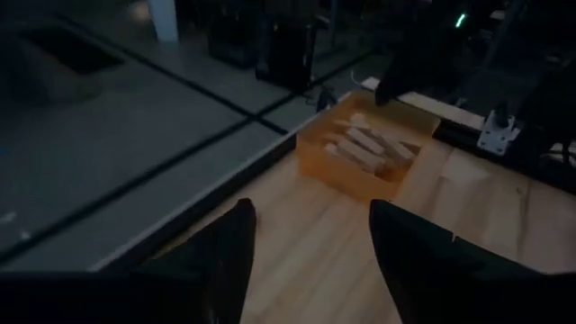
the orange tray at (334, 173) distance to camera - 48 cm
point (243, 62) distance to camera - 271 cm
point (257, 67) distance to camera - 261 cm
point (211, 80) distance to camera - 254 cm
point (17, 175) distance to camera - 156 cm
